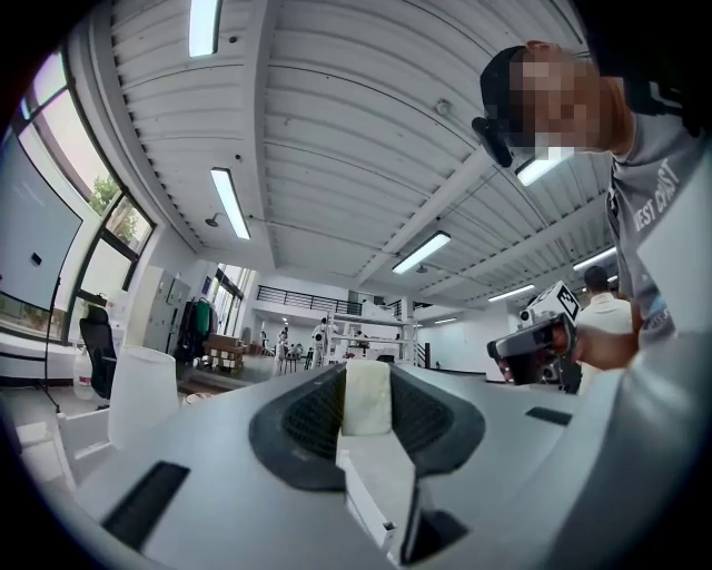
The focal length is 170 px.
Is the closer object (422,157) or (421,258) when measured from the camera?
(422,157)

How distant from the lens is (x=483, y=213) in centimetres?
186.1

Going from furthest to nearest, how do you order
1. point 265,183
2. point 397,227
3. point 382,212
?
point 397,227
point 382,212
point 265,183

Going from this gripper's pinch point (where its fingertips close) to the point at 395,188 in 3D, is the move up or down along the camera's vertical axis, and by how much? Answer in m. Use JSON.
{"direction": "up", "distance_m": 1.134}

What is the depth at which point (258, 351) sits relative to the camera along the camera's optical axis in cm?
738.6

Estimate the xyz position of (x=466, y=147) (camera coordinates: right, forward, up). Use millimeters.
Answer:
(982, 1149, 1270)

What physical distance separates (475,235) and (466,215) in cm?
53.7

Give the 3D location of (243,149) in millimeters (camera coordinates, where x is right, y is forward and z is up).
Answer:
(-1196, 1233, 1373)

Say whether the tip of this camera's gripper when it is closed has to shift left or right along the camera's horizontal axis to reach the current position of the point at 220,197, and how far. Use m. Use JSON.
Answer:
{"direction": "left", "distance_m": 1.516}

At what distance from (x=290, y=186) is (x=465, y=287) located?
182.30 inches

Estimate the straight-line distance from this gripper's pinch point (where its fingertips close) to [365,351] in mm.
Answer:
3629

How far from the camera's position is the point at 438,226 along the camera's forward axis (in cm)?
223.9

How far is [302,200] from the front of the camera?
6.474 ft

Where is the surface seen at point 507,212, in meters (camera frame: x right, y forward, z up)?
(1.991, 1.746, 0.980)

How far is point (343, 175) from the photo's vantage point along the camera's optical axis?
1619mm

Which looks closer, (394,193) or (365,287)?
(394,193)

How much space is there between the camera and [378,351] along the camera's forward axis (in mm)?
3496

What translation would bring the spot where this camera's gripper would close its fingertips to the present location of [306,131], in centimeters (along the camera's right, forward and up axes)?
(-49.3, 105.6, 142.2)

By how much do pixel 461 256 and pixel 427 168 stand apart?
6.565 ft

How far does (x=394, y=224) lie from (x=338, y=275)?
210.5 centimetres

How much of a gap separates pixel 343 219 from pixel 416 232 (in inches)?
40.62

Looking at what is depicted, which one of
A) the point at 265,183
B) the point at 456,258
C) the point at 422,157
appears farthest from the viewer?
the point at 456,258

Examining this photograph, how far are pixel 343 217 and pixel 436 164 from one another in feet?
4.400

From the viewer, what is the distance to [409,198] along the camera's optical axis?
6.047ft

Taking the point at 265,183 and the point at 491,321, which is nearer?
the point at 265,183

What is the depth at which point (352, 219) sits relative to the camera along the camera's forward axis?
2.278 metres

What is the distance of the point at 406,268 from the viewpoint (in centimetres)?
272.5
